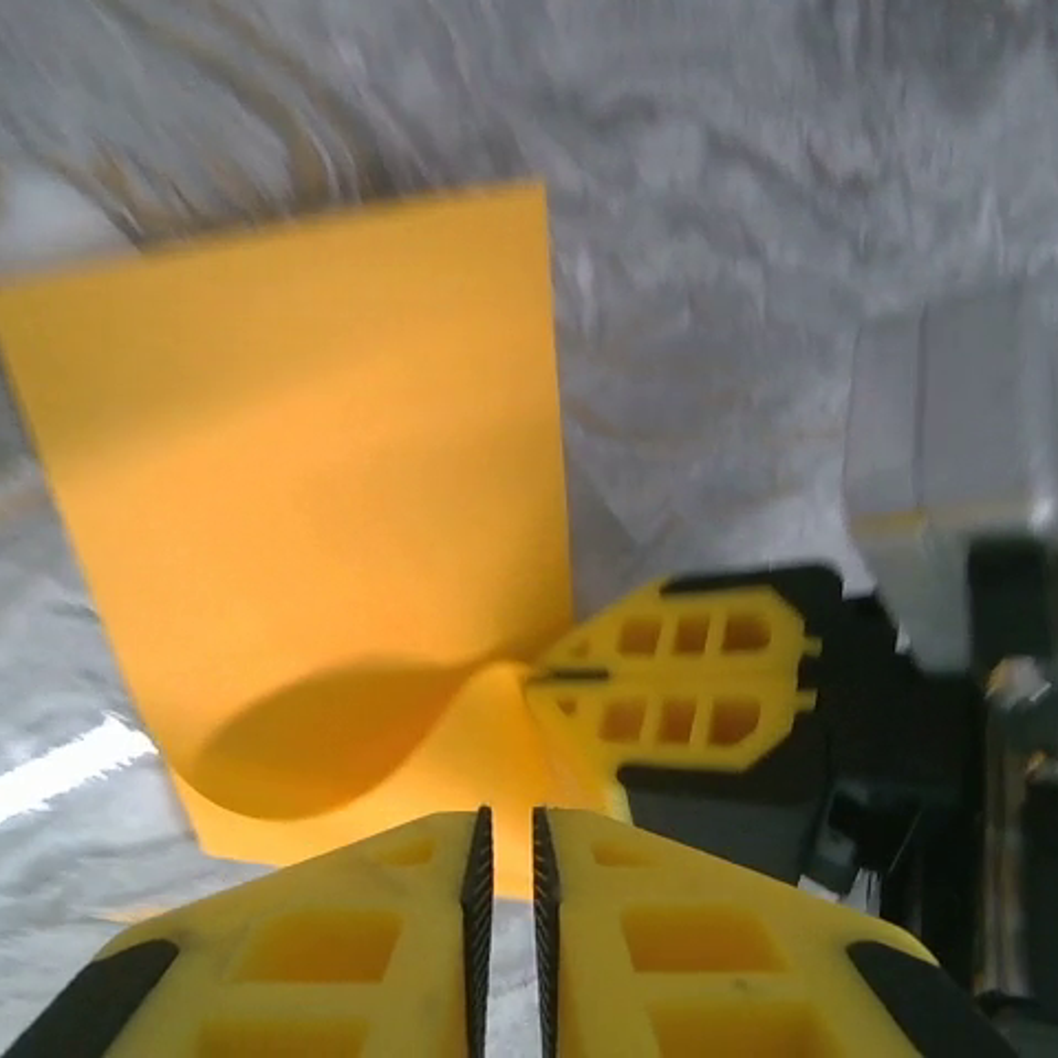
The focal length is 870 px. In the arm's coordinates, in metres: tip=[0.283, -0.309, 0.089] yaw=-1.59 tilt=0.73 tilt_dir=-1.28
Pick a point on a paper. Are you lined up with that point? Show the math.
Paper: pixel (296, 428)
Where the gripper would land if it went straight down: (221, 651)
Error right in the picture ≈ 0.016 m
Error up in the picture ≈ 0.038 m
Picture right, in the arm's axes = (cos(yaw), sin(yaw)) = (cos(-1.59), sin(-1.59)) = (-0.019, -1.000)
Picture up, in the arm's axes = (-sin(yaw), cos(yaw)) = (1.000, -0.019)
Move = error right × picture right + error up × picture up = 0.016 × (-0.019, -1.000) + 0.038 × (1.000, -0.019) = (0.038, -0.017) m
Goal = tip + move = (0.283, -0.309) + (0.038, -0.017) = (0.321, -0.326) m
Length of the move = √(0.038² + (-0.017)²) = 0.042 m
Lined up (within 0.02 m)? 0.042 ≥ 0.02, so no
